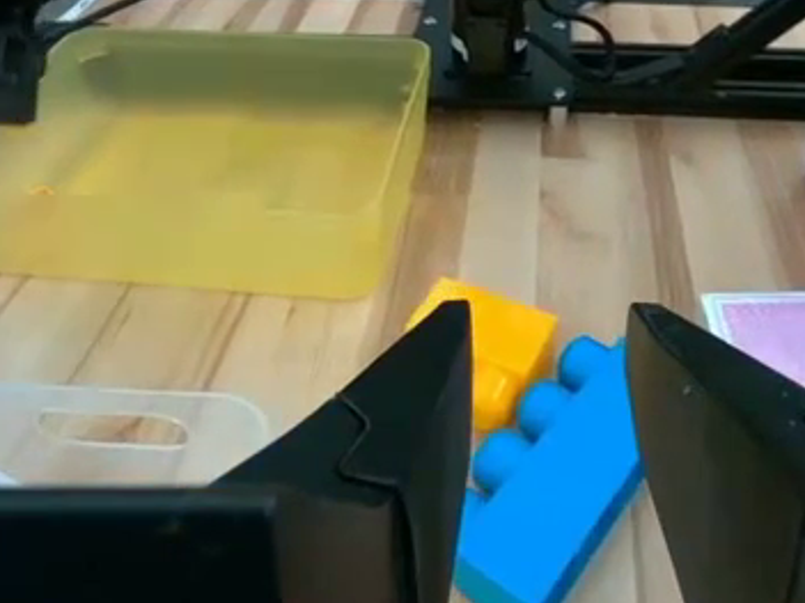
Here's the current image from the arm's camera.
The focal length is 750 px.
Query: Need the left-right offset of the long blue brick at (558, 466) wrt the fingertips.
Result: Right: 1.7 centimeters
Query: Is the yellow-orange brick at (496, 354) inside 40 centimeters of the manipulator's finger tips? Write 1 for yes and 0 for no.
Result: 1
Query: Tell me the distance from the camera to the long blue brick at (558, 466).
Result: 29.5 centimeters
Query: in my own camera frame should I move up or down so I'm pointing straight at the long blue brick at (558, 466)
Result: Down
